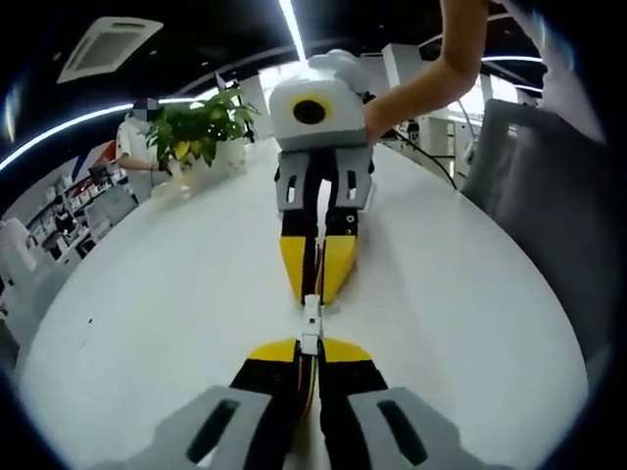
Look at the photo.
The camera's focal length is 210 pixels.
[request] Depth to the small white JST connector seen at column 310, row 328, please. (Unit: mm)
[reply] 127 millimetres
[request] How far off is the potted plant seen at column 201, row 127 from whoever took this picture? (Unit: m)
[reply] 0.474 metres
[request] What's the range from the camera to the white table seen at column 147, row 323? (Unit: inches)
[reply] 6.3 inches
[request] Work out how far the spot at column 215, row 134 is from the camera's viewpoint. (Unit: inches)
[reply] 20.3 inches
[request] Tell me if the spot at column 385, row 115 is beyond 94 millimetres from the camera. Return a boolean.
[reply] True
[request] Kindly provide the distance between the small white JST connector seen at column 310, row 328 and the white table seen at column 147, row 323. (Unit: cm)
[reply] 18.5 centimetres
